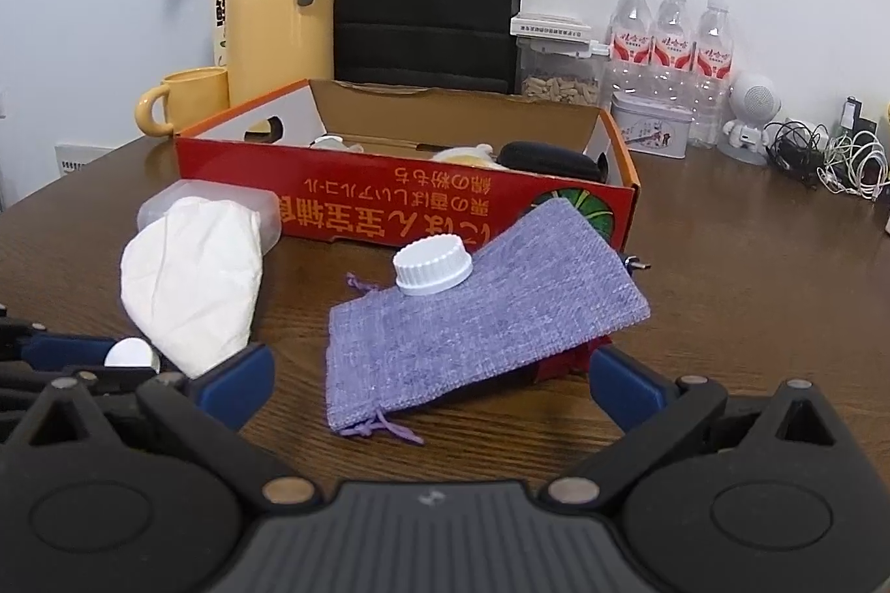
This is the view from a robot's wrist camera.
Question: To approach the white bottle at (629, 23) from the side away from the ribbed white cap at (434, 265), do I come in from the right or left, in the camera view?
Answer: Right.

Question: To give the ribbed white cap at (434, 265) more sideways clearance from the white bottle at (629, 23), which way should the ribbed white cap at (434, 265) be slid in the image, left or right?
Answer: Left.

